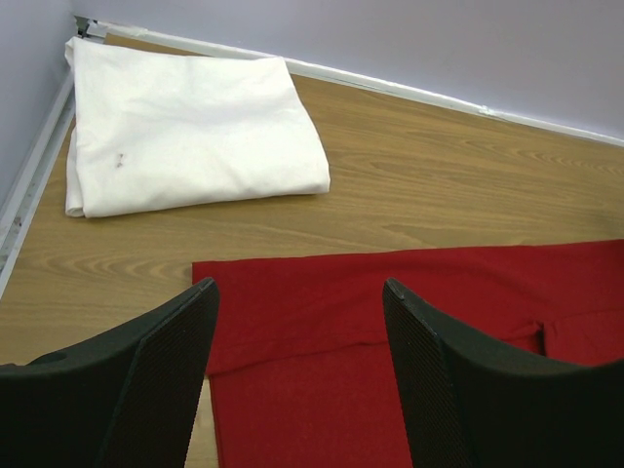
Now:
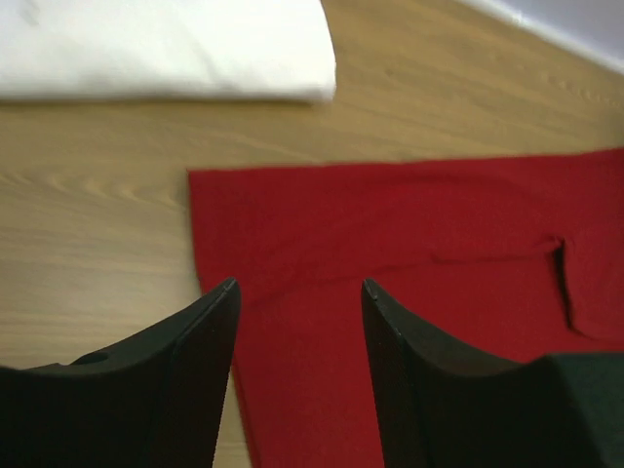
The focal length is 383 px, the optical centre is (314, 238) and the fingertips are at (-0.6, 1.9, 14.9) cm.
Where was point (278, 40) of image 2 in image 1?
[283, 154]
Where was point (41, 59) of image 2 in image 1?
[124, 187]
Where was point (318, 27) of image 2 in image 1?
[312, 141]
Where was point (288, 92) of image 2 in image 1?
[294, 189]
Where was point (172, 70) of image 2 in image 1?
[209, 185]
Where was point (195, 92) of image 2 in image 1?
[226, 197]
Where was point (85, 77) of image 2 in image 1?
[151, 196]
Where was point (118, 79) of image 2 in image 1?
[173, 194]
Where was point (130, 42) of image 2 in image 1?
[181, 169]
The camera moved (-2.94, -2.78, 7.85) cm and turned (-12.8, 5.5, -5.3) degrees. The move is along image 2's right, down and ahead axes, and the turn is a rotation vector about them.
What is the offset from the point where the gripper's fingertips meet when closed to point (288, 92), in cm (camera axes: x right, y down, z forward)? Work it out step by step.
Match in image 1: (294, 189)
Lens distortion: small
Without the rotation = (294, 189) rotated by (12.8, -5.5, 5.3) degrees = (264, 93)
Disparity in x = 264 − 288 = -24 px
Pixels from centre = 264 − 314 = -50 px
Depth = (focal length × move right − pixels from centre × move ahead) ÷ disparity = (383 × (-2.94) − (-50) × 7.85) ÷ (-24) = (-1126.02 − (-392.5)) ÷ (-24) = -733.52 ÷ (-24) = 30.6 cm
Right of the camera ≈ -2.1 cm
Down from the camera ≈ -11.8 cm
Offset = (right, down, depth) − fingertips = (-2.1, -11.8, 30.6) − (-0.6, 1.9, 14.9) = (-1.5, -13.7, 15.7) cm
Between the fingers? no
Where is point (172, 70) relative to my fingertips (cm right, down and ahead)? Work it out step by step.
Match in image 1: (209, 185)
Lens distortion: small
Without the rotation = (209, 185) rotated by (12.8, -5.5, 5.3) degrees = (170, 78)
Disparity in y = 78 − 70 = 8 px, too small to triangulate
Estimated depth ≈ 26.9 cm
Right of the camera ≈ -10.1 cm
Down from the camera ≈ -11.9 cm
Offset = (right, down, depth) − fingertips = (-10.1, -11.9, 26.9) − (-0.6, 1.9, 14.9) = (-9.5, -13.8, 12.0) cm
Between the fingers? no
